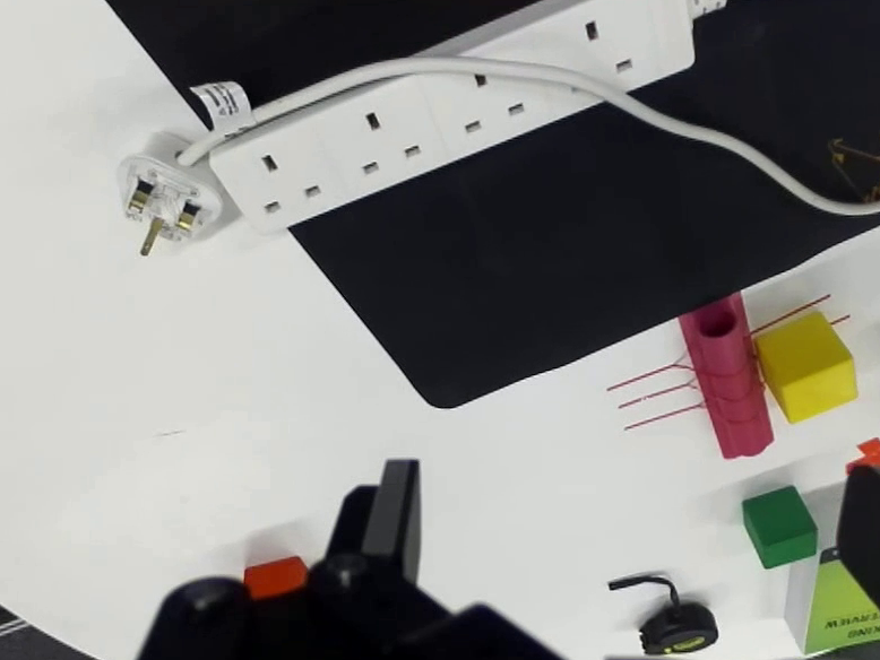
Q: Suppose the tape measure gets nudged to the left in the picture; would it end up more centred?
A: Yes
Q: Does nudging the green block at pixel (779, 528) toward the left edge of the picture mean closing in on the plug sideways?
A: Yes
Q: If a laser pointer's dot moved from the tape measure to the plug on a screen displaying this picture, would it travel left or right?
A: Left
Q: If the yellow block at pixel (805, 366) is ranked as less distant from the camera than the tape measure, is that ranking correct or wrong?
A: Correct
